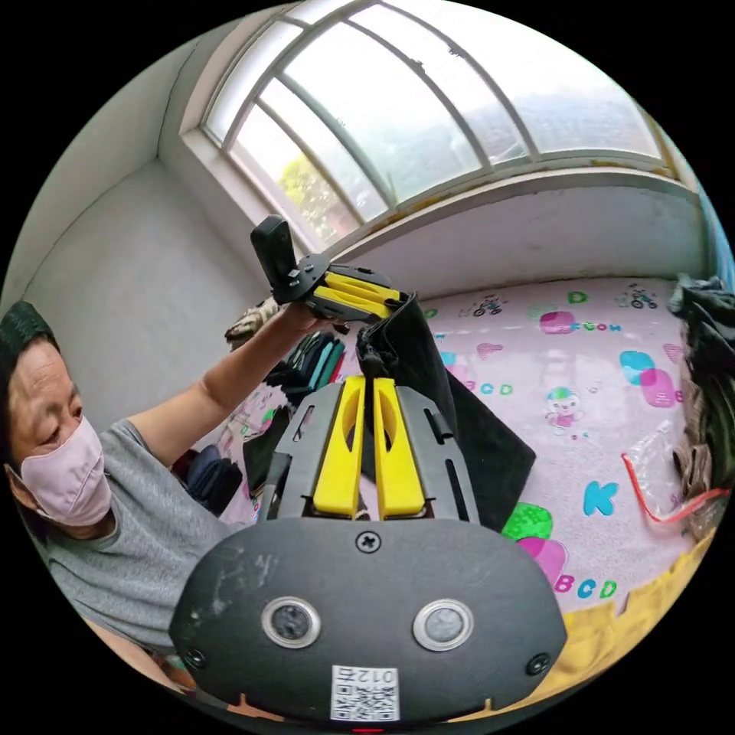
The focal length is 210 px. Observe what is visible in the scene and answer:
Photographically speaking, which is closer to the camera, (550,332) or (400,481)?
(400,481)

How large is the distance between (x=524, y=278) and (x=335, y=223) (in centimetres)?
129.0

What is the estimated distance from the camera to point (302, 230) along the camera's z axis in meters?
1.39

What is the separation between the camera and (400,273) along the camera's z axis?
3.860 feet

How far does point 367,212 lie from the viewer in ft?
3.83

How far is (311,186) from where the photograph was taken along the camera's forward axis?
1.15 m

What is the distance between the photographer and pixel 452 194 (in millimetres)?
767

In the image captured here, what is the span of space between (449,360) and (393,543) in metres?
0.87

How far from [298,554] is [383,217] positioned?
141.9 centimetres

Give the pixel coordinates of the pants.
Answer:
[452, 413]

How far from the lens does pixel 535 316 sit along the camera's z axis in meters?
0.71

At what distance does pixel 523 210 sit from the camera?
1.964 feet

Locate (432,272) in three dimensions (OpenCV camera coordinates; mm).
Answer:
(357, -571, 1079)

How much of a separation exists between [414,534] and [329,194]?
5.674ft

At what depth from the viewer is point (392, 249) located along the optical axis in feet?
3.49

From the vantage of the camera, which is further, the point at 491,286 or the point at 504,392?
the point at 491,286

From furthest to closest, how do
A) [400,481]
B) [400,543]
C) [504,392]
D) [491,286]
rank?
[491,286] > [504,392] > [400,481] > [400,543]

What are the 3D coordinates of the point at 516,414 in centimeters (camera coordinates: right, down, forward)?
(43.8, 11.6, 54.1)

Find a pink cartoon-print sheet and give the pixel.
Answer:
(597, 360)
